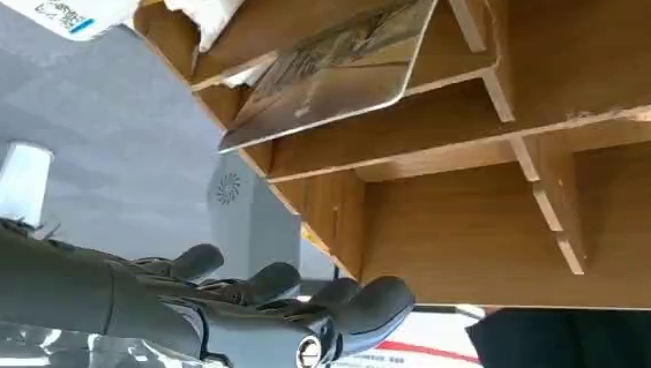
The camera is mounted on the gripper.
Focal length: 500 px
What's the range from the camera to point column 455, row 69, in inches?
approx. 6 in
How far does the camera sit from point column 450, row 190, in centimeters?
approx. 24 cm
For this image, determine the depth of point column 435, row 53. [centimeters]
approx. 15 cm
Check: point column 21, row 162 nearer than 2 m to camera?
no
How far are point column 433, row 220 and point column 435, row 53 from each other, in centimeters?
approx. 11 cm
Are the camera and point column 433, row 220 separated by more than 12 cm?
yes
